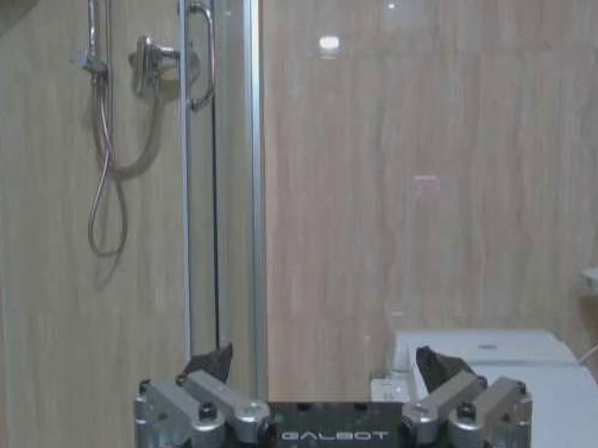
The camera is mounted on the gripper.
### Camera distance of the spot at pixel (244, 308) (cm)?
Close to 106.7 cm.

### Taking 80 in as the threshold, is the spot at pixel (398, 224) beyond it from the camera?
No.

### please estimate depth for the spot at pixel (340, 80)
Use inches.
Its depth is about 45.3 in.

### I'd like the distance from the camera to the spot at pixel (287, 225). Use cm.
I'd say 114.2 cm.

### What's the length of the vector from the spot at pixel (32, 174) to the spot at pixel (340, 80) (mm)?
That's roughly 979 mm.

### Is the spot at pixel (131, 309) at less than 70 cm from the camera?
No.

